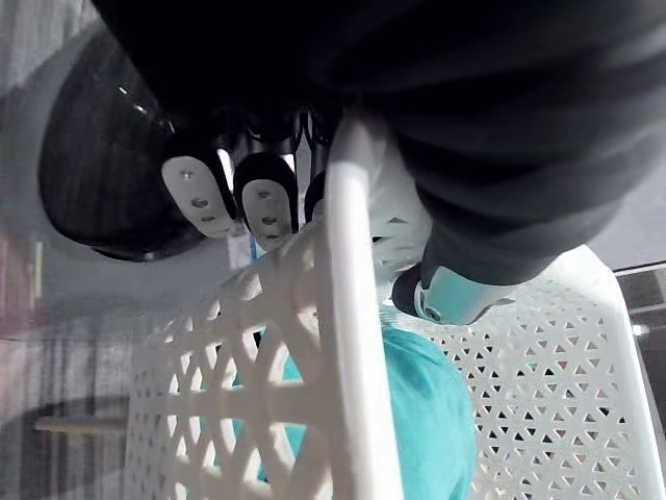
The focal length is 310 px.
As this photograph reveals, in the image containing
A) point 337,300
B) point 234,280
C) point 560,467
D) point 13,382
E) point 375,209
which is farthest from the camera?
point 13,382

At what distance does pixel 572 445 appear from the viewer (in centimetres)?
19.8

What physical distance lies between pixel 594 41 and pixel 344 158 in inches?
1.57

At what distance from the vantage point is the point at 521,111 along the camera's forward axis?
1.88 inches

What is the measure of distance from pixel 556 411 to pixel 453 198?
21.5 cm

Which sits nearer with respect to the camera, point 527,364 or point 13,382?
point 527,364

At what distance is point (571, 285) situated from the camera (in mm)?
189

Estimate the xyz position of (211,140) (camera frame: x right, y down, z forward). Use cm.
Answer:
(-3.6, -3.3, 8.7)

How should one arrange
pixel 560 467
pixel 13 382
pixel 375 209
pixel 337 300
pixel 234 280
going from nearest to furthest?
pixel 337 300
pixel 375 209
pixel 234 280
pixel 560 467
pixel 13 382

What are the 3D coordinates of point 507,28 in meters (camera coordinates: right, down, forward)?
(0.022, -0.030, 0.041)

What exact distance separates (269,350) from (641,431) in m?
0.227

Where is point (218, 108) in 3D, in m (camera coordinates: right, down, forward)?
(-0.029, -0.036, 0.075)

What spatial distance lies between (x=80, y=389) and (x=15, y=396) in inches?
4.16

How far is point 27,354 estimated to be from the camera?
22.62 inches

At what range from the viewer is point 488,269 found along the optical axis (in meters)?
0.081

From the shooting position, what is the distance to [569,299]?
0.199m

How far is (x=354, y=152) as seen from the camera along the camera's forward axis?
0.063m

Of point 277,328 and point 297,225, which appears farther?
point 297,225

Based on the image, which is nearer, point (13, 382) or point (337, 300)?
point (337, 300)

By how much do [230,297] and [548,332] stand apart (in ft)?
0.691

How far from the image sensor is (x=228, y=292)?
0.340 ft

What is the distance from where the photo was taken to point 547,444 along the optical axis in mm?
205

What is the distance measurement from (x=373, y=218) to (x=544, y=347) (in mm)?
196
